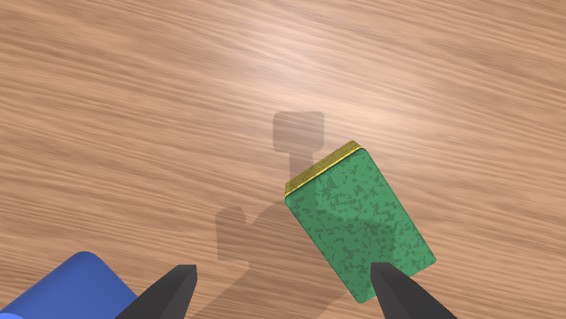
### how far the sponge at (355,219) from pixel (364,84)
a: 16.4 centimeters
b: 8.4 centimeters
b

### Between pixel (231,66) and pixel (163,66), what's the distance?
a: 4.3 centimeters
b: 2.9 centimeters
a

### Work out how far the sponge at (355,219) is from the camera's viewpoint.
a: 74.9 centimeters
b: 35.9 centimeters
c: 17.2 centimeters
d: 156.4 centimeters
c

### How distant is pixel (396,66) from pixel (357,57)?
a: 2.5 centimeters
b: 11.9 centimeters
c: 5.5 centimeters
a

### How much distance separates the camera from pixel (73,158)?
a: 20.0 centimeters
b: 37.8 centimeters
a

